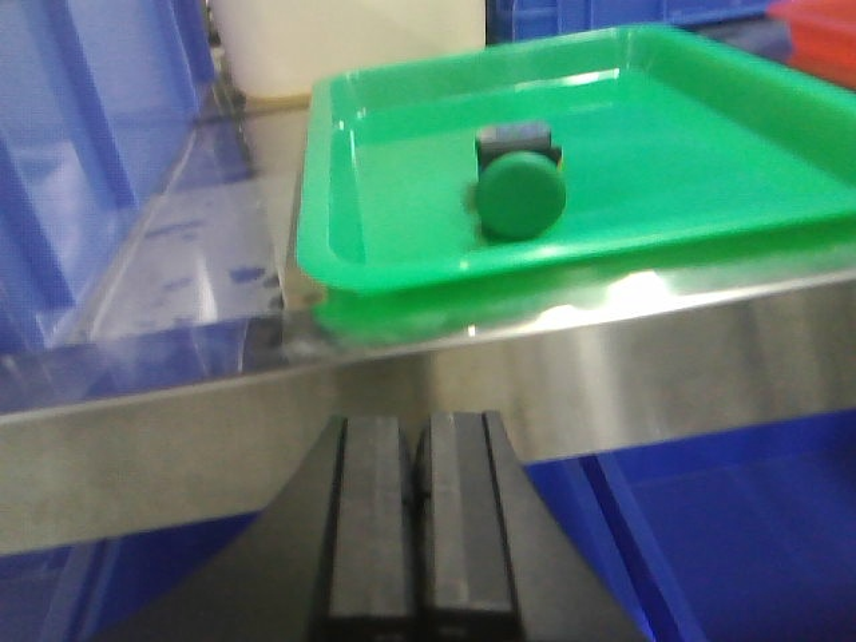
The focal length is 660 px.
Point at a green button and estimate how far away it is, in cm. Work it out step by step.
Position in the image: (522, 194)
Edges: (476, 195), (565, 195)
Span in pixels = 565 - 476 = 89 px
Physical span ≈ 3.7 cm
Distance from the camera = focal length * physical span / span in pixels = 660 * 3.7 / 89 = 27.4 cm
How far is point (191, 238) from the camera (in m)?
0.344
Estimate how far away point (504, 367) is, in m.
0.195
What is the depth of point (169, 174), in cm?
43.3
